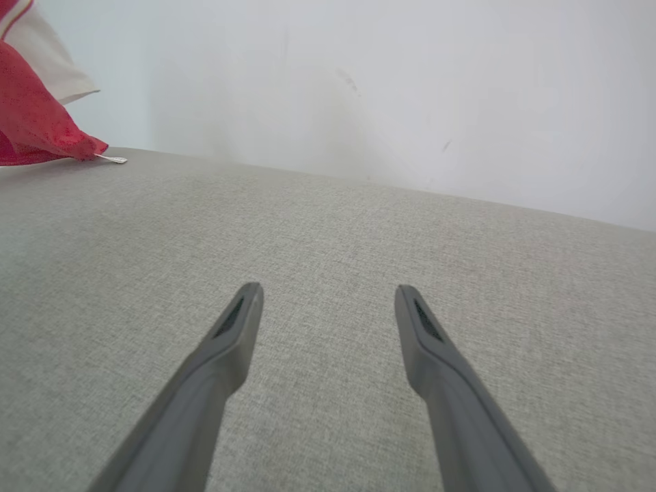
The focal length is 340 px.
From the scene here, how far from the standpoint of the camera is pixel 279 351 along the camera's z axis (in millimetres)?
161

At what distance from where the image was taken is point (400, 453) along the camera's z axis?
0.410 feet

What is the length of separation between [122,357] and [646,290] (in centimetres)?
30.2

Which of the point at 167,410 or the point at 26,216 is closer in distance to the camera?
the point at 167,410

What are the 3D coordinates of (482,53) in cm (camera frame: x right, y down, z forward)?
(19.5, -24.4, 41.7)

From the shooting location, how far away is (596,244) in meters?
0.24

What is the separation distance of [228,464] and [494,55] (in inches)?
19.60

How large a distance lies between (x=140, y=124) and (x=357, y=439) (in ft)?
2.61

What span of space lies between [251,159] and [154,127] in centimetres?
24.5

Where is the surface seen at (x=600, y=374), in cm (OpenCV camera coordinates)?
(12.7, 6.0, 15.2)

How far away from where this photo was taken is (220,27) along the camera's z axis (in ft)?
1.74

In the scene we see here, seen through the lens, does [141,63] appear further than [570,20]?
Yes

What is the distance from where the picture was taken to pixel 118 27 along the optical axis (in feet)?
2.00

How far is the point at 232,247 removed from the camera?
233mm

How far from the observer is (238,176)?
1.185 feet

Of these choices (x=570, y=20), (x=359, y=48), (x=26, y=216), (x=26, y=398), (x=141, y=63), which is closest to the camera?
(x=26, y=398)

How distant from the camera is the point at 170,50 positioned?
1.937 ft

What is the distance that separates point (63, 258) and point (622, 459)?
32.1 centimetres

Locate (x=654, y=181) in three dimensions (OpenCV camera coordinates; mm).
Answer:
(424, -84, 417)

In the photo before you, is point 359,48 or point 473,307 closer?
point 473,307

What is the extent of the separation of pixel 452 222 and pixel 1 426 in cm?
28.8

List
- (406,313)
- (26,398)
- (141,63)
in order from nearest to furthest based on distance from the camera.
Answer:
1. (406,313)
2. (26,398)
3. (141,63)

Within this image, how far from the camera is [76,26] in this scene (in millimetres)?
649
